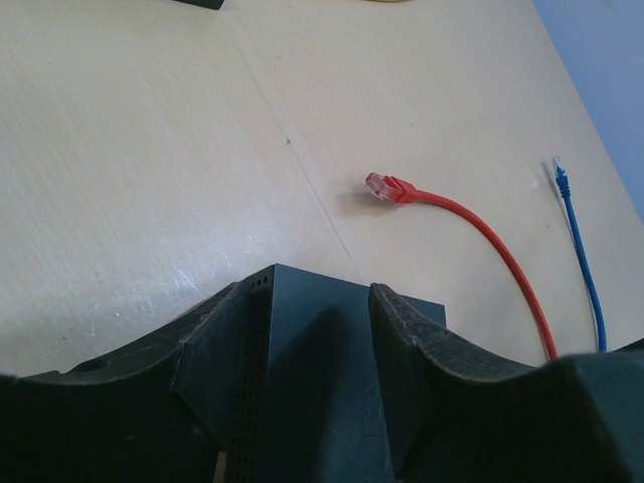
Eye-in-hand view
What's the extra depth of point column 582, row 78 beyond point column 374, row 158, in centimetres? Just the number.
35.8
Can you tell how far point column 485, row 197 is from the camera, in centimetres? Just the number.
30.9
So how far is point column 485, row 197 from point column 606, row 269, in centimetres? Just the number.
24.2
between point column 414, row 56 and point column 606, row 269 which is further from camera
point column 606, row 269
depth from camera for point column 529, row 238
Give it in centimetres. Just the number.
33.9
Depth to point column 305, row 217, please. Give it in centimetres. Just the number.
18.9
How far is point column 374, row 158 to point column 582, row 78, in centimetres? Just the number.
54.8
